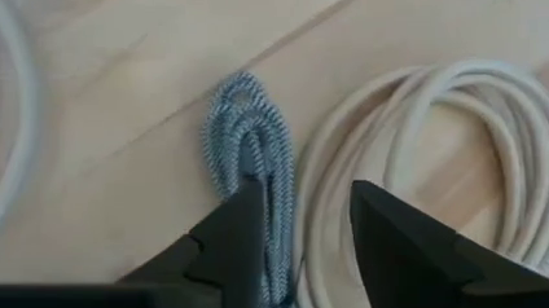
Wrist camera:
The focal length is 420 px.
### the camera and the surface at (x=484, y=167) more than 50 cm apart? Return JSON.
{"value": false}

### Quick check: how far is the surface at (x=449, y=123) from the surface at (x=0, y=80)? In centimetres, please. No need to be exact. Return JSON.
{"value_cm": 19}

### the depth at the surface at (x=158, y=126)? In centimetres, please. No need to be exact. Return JSON.
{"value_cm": 15}

### Could you estimate how far the surface at (x=0, y=80) is from the camera? In centimetres, please. No need to be exact. Return JSON.
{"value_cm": 13}

### Next: the surface at (x=449, y=123) or the surface at (x=110, y=159), which is closer to the camera? Return JSON.
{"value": "surface at (x=110, y=159)"}

